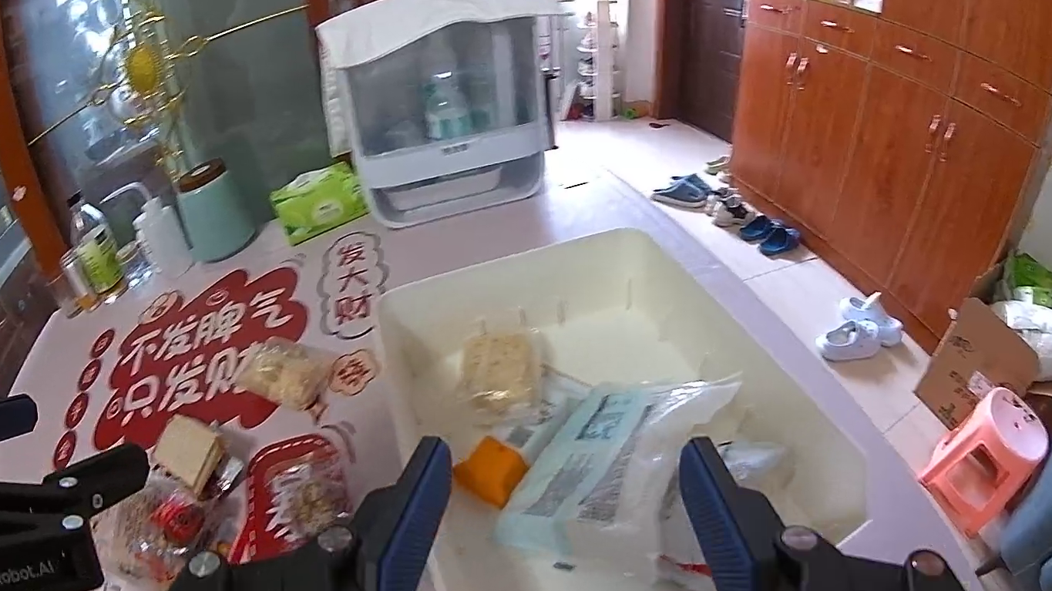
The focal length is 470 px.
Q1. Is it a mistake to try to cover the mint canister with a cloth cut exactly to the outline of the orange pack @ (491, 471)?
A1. yes

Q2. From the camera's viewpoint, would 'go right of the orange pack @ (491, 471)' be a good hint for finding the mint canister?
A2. no

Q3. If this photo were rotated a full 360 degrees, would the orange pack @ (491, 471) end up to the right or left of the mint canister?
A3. right

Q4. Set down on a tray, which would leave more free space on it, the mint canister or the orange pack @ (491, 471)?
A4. the orange pack

